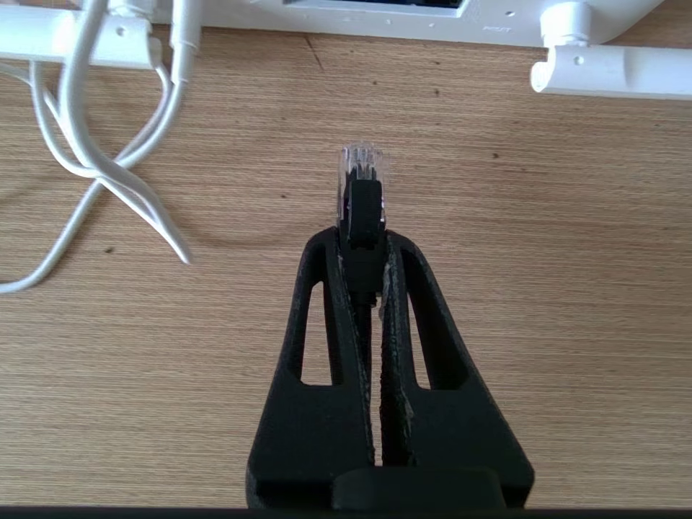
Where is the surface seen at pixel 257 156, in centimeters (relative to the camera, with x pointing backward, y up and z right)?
(-16.1, 3.6, -3.1)

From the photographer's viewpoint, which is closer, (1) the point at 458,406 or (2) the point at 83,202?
(1) the point at 458,406

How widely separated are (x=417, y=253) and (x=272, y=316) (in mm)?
65

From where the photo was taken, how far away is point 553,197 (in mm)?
170

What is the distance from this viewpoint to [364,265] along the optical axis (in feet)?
0.38

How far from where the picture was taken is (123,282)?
15.5 centimetres

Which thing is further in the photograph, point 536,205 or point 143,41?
point 536,205

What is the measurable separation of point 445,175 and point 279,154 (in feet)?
0.19

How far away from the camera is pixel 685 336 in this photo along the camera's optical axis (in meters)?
0.17

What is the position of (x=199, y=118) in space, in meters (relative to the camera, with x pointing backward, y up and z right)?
(-0.160, 0.049, -0.051)

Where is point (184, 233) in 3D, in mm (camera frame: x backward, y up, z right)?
(-158, 9, -56)

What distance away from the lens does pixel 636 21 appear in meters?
0.17

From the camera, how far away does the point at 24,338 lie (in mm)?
151

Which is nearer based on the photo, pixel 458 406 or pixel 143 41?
pixel 458 406

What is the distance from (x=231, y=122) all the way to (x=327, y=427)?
12.0cm

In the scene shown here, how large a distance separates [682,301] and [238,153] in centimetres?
16.6

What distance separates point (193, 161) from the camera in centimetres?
15.9

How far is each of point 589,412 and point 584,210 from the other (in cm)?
7.1

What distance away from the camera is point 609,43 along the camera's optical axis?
174mm

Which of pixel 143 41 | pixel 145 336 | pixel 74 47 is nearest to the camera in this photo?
pixel 74 47

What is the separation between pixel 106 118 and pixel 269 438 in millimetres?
136

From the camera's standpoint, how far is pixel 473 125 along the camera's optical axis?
169 mm

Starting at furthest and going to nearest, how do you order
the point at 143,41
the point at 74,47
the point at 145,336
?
the point at 145,336 → the point at 143,41 → the point at 74,47
